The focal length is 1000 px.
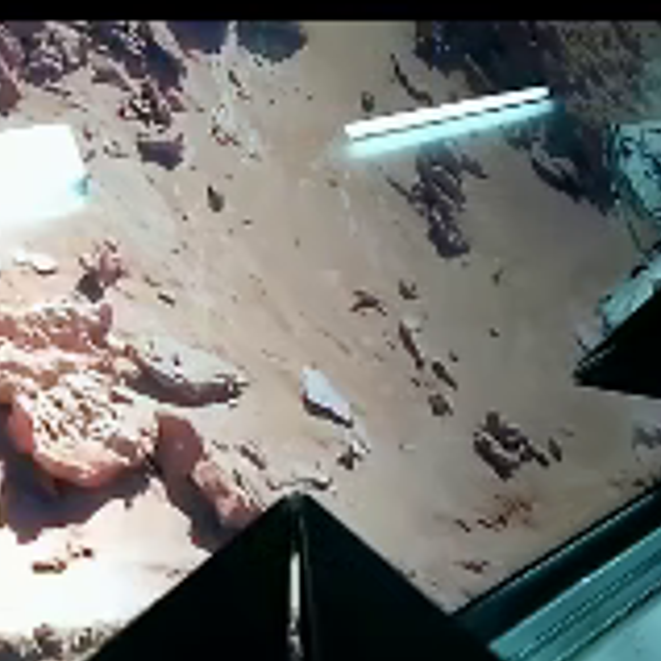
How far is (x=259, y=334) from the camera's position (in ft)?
1.946

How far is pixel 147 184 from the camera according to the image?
1.926ft

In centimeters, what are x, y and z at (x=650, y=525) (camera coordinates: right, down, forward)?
(23.4, 14.4, 74.1)

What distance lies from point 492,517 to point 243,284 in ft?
0.736

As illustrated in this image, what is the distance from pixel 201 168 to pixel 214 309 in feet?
0.311

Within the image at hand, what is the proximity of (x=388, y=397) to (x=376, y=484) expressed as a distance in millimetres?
59

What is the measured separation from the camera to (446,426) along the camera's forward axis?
0.654 meters

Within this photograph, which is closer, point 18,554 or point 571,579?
point 18,554

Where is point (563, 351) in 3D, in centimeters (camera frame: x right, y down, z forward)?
(17.0, 1.6, 74.4)

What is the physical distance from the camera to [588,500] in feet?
2.333

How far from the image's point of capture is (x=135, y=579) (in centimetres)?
49.8

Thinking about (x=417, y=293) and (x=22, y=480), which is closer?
(x=22, y=480)

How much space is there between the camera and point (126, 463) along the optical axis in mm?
517

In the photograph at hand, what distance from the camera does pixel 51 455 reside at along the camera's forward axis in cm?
49.5

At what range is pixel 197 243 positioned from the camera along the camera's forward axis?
590mm

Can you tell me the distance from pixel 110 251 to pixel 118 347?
0.057 meters

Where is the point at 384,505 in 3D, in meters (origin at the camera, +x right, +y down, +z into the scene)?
(0.033, 0.106, 0.606)

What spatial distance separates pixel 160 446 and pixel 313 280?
0.159 metres

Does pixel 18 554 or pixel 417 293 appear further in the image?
pixel 417 293

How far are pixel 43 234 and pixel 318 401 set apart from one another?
0.614 feet

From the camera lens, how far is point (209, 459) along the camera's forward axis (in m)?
0.546
